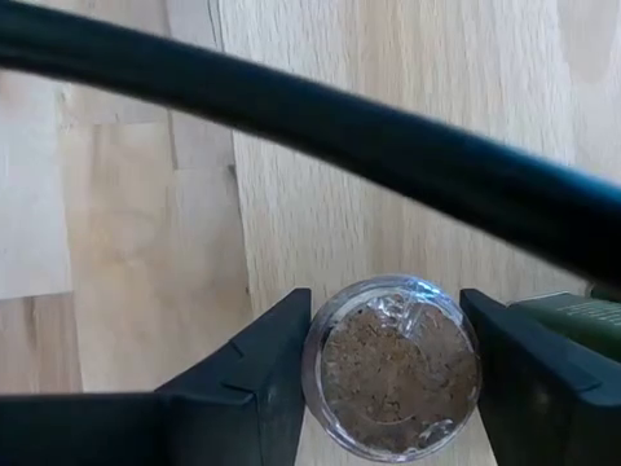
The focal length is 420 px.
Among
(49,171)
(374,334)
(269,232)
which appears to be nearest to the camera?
(374,334)

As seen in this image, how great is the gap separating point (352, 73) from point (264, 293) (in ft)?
0.266

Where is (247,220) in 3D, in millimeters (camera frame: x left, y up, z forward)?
(20, 4, 141)

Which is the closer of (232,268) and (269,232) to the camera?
(269,232)

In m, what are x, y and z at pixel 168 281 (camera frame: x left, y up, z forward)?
(0.059, -0.021, 0.182)

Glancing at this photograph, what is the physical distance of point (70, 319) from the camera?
7.05 inches

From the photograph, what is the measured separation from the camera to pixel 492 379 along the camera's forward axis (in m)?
0.081

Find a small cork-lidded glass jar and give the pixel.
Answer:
[391,366]

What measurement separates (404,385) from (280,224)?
0.244 ft

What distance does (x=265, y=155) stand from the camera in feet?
0.465

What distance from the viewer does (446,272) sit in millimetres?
144

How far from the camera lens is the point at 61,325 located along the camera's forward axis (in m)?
0.179

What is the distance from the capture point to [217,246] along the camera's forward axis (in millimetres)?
184

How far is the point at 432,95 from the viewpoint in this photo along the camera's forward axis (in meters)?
0.146

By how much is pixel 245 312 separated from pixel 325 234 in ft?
0.207

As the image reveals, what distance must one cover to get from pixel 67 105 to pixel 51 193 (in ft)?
0.121

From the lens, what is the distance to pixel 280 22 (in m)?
0.143

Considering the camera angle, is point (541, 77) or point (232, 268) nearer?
point (541, 77)
